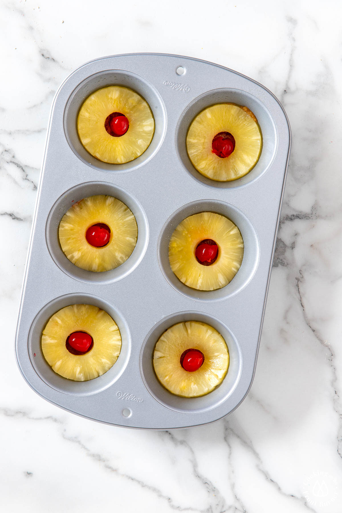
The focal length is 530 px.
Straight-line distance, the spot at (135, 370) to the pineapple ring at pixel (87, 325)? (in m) 0.06
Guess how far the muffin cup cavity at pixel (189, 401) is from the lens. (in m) 0.50
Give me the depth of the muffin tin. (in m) 0.48
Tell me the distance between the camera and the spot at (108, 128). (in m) 0.50
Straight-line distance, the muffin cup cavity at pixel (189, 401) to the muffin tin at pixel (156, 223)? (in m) 0.17
